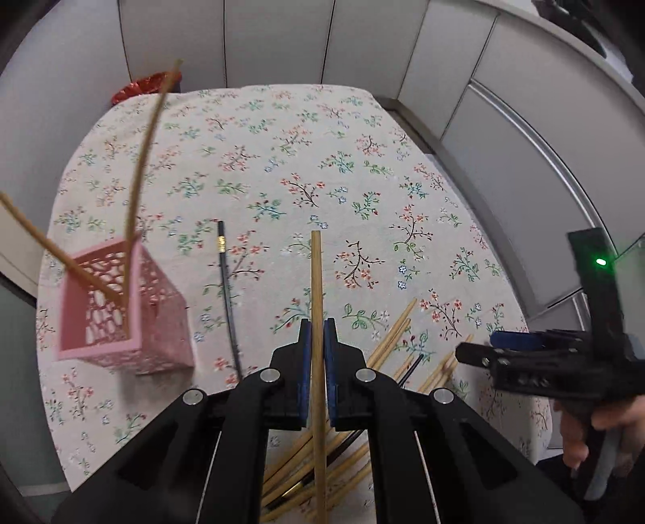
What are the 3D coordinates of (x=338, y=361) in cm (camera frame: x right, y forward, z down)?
(0.7, 8.3, 3.3)

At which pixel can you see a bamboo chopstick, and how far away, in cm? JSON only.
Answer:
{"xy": [317, 274], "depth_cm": 13.7}

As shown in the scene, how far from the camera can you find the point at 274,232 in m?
0.25

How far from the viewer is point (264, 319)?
0.21 meters

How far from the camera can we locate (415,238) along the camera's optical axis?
27.1 cm

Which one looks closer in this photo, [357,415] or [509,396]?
[357,415]

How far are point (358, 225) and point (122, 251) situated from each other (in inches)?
8.97

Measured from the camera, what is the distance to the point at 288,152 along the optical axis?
1.032 feet

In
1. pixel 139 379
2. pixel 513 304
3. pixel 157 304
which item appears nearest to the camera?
pixel 157 304

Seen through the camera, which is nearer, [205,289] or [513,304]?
[205,289]

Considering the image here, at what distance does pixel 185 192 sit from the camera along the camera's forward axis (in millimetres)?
264

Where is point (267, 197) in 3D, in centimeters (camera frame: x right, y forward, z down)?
(-5.8, 27.5, -8.0)

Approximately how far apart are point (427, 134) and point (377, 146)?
753 millimetres

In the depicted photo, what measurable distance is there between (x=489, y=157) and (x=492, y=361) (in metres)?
0.78

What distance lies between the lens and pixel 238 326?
0.20m

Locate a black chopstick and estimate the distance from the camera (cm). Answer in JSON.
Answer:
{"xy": [228, 298], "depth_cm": 21.3}

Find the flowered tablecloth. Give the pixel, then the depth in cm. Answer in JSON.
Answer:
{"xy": [282, 181], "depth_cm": 28.8}

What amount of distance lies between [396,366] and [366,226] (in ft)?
0.49

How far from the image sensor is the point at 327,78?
83.7 centimetres

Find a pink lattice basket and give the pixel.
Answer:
[121,310]

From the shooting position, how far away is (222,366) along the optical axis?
185 millimetres
